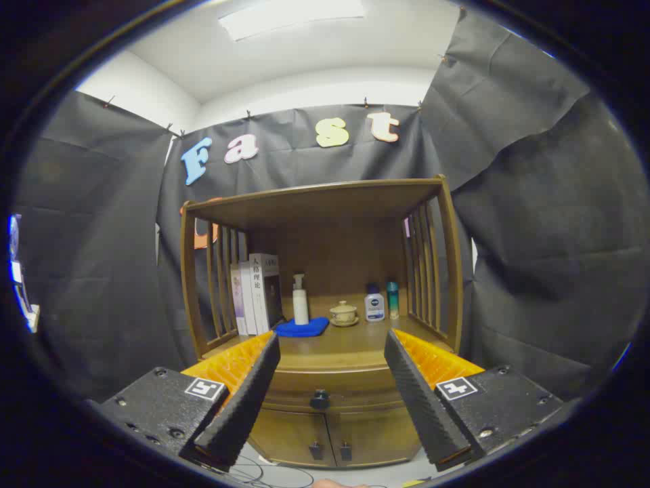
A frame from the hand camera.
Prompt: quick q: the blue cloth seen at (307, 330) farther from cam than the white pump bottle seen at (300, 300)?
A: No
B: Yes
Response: A

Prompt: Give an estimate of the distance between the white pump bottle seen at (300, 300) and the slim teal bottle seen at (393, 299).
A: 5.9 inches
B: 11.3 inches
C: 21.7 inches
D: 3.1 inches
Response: B

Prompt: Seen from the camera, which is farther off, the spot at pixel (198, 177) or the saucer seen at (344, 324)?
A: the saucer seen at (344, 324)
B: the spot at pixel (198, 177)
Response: B

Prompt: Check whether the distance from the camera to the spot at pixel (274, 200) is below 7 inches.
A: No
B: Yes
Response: A

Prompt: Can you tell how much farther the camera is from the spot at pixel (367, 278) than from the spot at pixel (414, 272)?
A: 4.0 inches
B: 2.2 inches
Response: A

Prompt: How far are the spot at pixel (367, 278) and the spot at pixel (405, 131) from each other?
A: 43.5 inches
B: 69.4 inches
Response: A

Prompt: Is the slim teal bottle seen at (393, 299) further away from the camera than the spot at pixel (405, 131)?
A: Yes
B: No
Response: B

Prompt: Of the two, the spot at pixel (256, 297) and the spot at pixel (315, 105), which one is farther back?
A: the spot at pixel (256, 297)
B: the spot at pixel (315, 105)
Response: B

